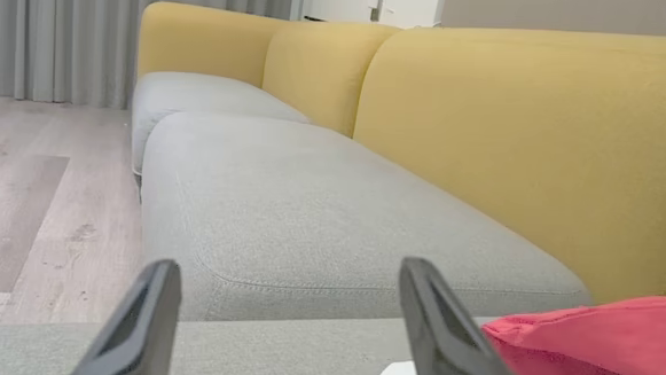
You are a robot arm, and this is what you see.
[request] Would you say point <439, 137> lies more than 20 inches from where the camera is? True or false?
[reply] true
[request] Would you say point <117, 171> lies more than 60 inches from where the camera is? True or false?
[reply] true
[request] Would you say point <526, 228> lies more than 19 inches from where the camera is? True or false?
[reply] true
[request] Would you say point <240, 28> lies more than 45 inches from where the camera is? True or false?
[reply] true
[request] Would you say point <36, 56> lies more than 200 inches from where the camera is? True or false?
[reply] false
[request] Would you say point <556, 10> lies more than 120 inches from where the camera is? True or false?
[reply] false
